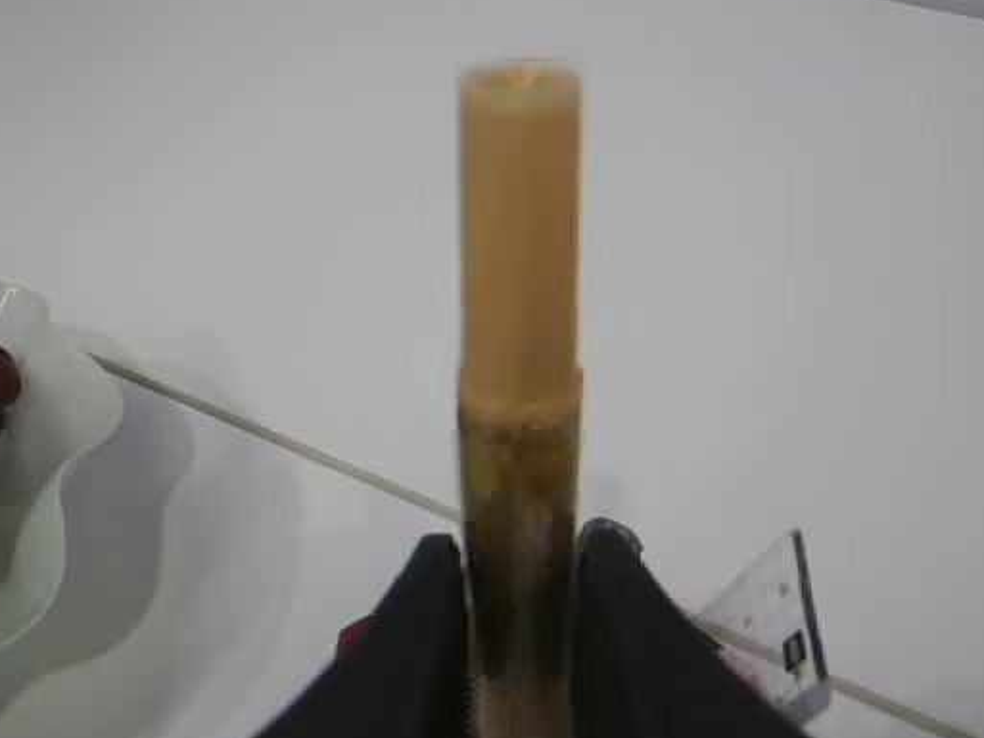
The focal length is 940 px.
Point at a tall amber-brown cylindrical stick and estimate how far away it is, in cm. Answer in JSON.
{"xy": [520, 227], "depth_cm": 9.2}
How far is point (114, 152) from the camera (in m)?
0.52
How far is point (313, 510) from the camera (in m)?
0.34
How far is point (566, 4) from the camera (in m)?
0.68
